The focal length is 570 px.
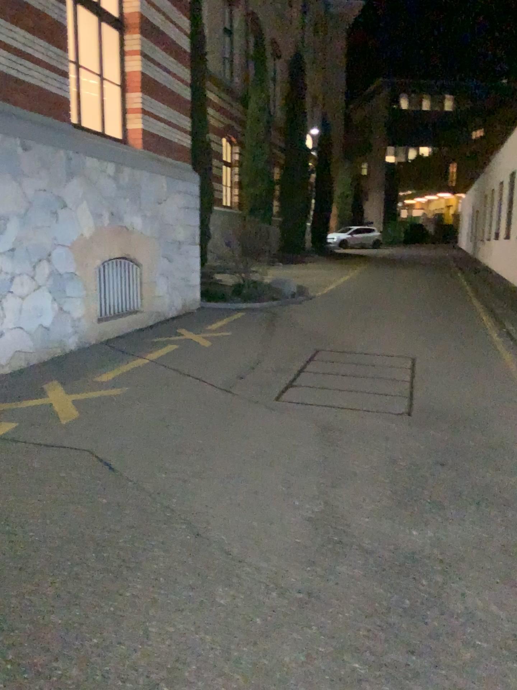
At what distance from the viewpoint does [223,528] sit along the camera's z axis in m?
2.92

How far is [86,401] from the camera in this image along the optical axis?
487 centimetres

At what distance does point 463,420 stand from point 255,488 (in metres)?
2.01

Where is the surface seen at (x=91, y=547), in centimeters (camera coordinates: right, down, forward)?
(-79, 100, 271)

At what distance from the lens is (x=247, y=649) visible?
2.11 m

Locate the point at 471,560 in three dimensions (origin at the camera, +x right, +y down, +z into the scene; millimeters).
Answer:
(1008, 1051, 2691)

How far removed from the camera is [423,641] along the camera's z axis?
2.16 m

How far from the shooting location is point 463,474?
3604mm

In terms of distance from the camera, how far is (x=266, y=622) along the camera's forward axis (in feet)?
7.36

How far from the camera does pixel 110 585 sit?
2.44 metres

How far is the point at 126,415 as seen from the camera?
14.9 feet

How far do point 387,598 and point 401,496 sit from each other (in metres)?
0.97

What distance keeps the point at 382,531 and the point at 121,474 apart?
1.59m

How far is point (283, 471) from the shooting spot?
3.60 meters

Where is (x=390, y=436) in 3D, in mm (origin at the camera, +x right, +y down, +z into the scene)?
(982, 732, 4215)

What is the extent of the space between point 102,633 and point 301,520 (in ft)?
3.93

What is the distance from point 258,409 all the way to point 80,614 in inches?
105
